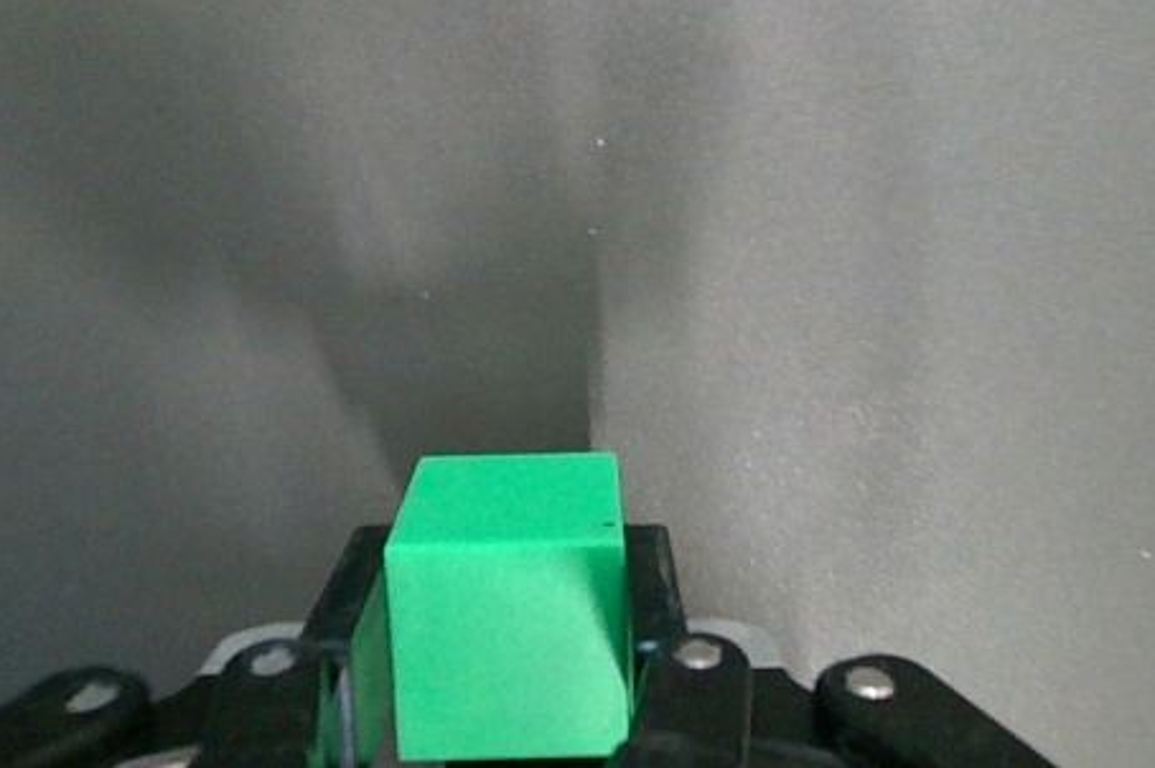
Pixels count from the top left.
Grasp planning: width of the cube at pixel column 510, row 603, in centimeters?
Answer:
3 cm
